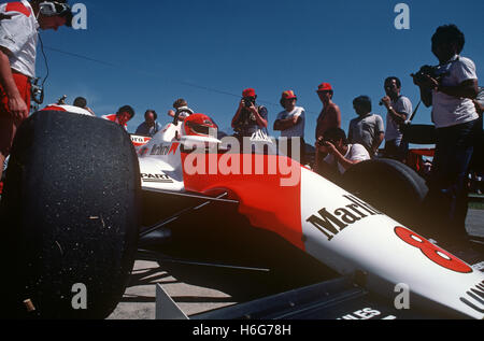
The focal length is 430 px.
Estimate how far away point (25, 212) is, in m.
1.668
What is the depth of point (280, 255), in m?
2.300
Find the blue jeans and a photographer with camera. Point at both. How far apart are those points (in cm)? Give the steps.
Blue jeans: at (452, 178), depth ≈ 322.1 cm
Photographer with camera: at (451, 126), depth ≈ 332.2 cm
Difference across the image ≈ 39.5 cm
Depth difference = 332.2 - 322.1 = 10.1 cm
Straight-line distance = sqrt(difference across the image^2 + depth difference^2) = sqrt(39.5^2 + 10.1^2) = 40.8 cm
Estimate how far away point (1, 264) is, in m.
1.688
